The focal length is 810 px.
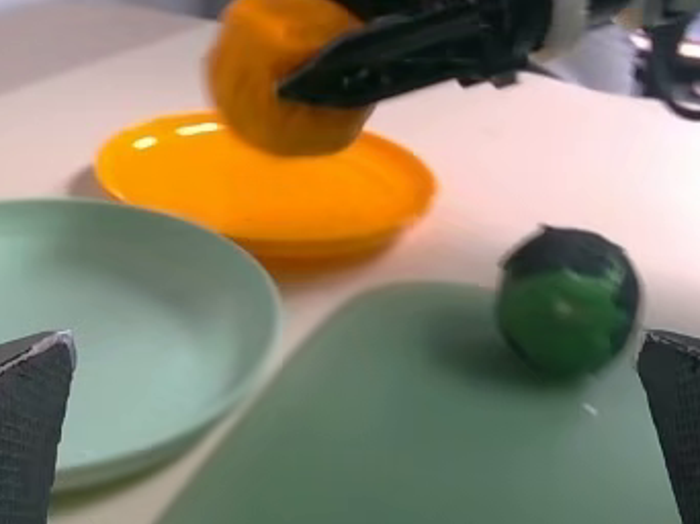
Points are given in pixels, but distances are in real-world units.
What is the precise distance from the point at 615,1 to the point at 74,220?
25.4 centimetres

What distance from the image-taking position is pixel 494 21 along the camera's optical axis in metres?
0.294

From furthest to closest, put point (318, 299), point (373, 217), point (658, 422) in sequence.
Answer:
point (373, 217) > point (318, 299) > point (658, 422)

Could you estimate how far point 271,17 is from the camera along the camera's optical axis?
0.315 metres

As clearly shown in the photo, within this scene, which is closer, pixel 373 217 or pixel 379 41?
pixel 379 41

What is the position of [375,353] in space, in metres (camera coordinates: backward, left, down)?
(-0.339, -0.010, 0.038)

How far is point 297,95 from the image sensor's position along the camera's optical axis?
31.3cm

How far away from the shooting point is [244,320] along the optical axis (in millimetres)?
332

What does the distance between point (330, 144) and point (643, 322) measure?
17.6cm

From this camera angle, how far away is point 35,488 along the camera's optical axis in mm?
85

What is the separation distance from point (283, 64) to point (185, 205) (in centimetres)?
15.5

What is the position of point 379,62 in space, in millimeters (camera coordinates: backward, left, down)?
(-301, -11, -73)

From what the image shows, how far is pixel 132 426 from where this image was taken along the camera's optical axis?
0.278 meters

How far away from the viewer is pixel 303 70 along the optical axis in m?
0.308

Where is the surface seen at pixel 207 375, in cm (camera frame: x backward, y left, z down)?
(-30.6, 5.5, 4.4)

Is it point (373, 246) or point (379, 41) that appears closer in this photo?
point (379, 41)

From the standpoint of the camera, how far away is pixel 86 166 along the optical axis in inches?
19.36

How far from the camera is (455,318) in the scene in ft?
1.221

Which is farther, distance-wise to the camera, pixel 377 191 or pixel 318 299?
pixel 377 191

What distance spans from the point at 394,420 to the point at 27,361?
228mm

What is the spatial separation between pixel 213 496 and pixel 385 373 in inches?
3.83

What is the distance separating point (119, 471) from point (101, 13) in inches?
29.02

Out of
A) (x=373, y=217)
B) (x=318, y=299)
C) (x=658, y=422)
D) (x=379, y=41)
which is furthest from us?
(x=373, y=217)
